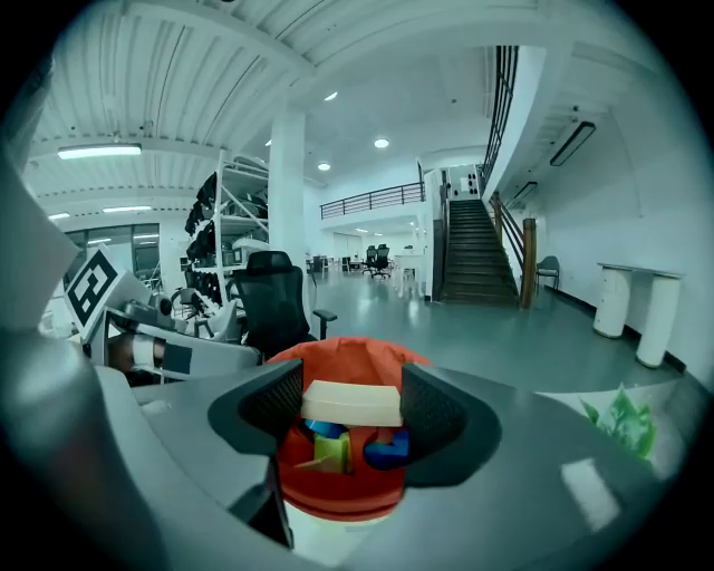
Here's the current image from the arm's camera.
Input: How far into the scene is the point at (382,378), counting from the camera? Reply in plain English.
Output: 0.6 feet, roughly.
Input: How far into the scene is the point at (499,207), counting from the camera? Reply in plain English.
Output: 9.7 feet, roughly.
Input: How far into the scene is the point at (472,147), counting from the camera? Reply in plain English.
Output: 11.8 feet, roughly.
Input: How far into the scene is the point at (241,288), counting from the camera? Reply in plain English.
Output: 3.7 feet, roughly.
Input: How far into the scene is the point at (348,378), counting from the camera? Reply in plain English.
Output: 0.7 feet, roughly.
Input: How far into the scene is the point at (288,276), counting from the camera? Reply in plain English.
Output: 4.2 feet, roughly.
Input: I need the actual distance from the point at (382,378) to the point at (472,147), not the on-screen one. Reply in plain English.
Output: Best guess: 20.6 feet.
